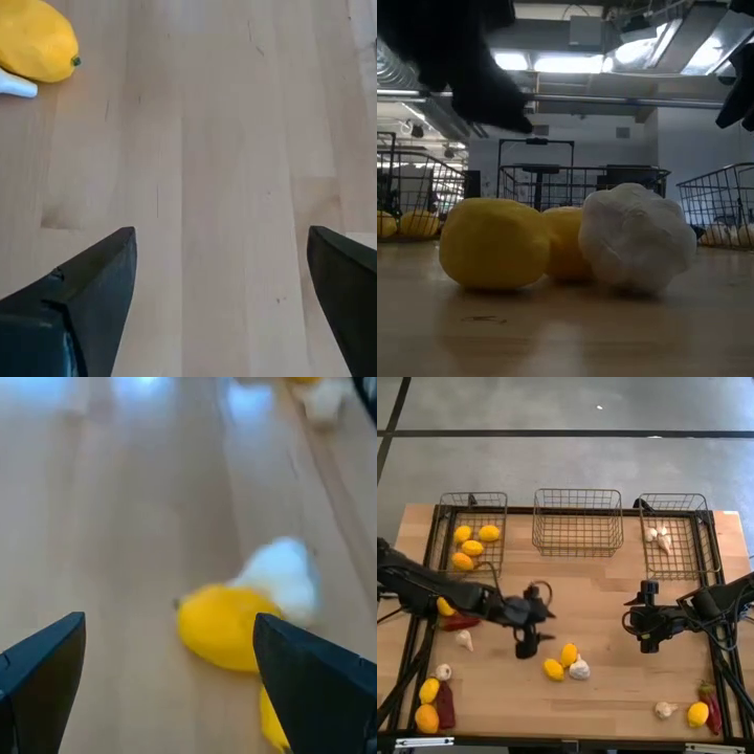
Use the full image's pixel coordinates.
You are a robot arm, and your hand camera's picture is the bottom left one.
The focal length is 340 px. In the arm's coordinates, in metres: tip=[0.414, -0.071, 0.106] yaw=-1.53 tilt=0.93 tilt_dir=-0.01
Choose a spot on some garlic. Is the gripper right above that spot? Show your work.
Garlic: at (280, 576)
Spot straight below the gripper: (144, 705)
Offset right in the image ≈ 0.081 m
Offset up in the image ≈ 0.068 m
Image right, in the arm's axes = (cos(yaw), sin(yaw)) = (cos(-1.53), sin(-1.53)) = (0.041, -0.999)
Image up, in the arm's axes = (-sin(yaw), cos(yaw)) = (0.999, 0.041)
Move = offset right · image right + offset up · image up = 0.081 · (0.041, -0.999) + 0.068 · (0.999, 0.041) = (0.071, -0.078) m
Target = tip + move = (0.414, -0.071) + (0.071, -0.078) = (0.485, -0.149) m
Length of the move = √(0.071² + (-0.078)²) = 0.105 m
Lined up (within 0.02 m)? 0.105 ≥ 0.02, so no
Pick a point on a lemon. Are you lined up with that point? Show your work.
Lemon: at (222, 626)
Spot straight below the gripper: (144, 705)
Offset right in the image ≈ 0.043 m
Offset up in the image ≈ 0.036 m
Image right, in the arm's axes = (cos(yaw), sin(yaw)) = (cos(-1.53), sin(-1.53)) = (0.041, -0.999)
Image up, in the arm's axes = (-sin(yaw), cos(yaw)) = (0.999, 0.041)
Move = offset right · image right + offset up · image up = 0.043 · (0.041, -0.999) + 0.036 · (0.999, 0.041) = (0.038, -0.041) m
Target = tip + move = (0.414, -0.071) + (0.038, -0.041) = (0.452, -0.112) m
Length of the move = √(0.038² + (-0.041)²) = 0.056 m
Lined up (within 0.02 m)? 0.056 ≥ 0.02, so no
